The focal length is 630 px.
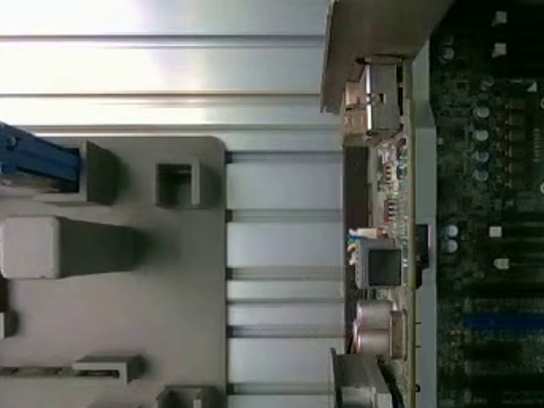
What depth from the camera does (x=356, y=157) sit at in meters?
0.413

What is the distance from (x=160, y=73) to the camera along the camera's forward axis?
44.6cm

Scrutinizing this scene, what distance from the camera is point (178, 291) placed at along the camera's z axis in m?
0.431

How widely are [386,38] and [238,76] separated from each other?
314 mm

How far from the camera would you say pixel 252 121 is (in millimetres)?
439

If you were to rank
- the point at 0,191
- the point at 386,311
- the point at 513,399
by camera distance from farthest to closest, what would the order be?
the point at 0,191
the point at 513,399
the point at 386,311

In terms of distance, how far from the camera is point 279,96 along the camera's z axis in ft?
1.436

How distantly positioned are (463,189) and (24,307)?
0.307 meters

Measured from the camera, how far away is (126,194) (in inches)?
17.26

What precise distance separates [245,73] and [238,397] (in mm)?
223

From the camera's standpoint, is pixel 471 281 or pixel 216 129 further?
pixel 216 129

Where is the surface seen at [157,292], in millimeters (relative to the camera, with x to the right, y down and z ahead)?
(-77, 61, 432)

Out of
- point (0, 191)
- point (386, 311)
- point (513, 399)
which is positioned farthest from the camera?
point (0, 191)

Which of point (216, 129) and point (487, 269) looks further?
point (216, 129)

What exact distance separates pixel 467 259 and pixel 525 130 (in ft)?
0.304

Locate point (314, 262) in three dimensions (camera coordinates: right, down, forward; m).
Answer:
(0.030, 0.041, 0.428)

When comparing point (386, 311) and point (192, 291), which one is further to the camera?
point (192, 291)

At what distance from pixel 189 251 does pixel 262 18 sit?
6.58 inches

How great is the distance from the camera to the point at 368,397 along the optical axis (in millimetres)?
131

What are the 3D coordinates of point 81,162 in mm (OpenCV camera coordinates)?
(-116, -25, 401)

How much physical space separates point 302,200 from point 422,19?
309mm

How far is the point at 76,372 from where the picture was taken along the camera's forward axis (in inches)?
16.27

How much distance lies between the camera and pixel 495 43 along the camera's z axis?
15.76 inches
